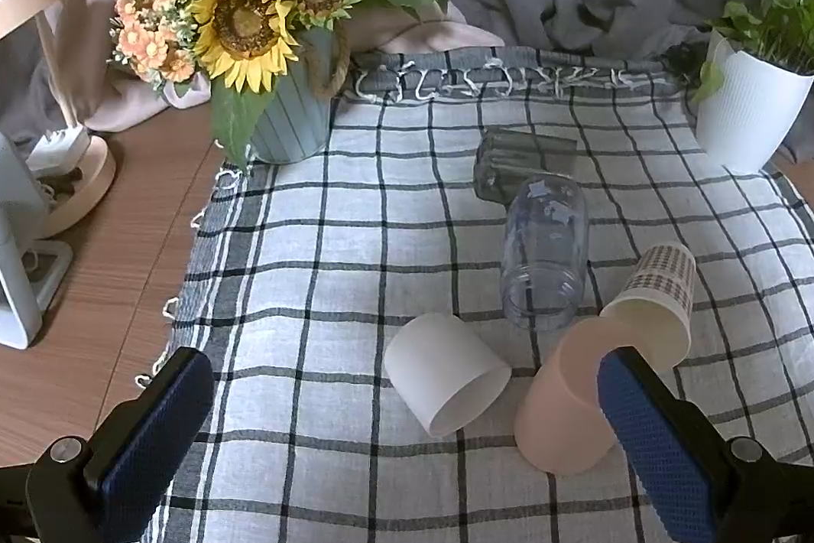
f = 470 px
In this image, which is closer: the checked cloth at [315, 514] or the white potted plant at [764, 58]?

That would be the checked cloth.

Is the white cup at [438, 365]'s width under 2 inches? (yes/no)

no

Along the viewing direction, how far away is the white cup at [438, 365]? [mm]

I'd estimate 277 millimeters.

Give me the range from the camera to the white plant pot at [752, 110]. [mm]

409 millimeters from the camera.

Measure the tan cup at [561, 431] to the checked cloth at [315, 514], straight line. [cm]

The distance is about 16.9 centimeters.

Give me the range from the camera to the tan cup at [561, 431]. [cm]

23.5 centimeters, roughly.

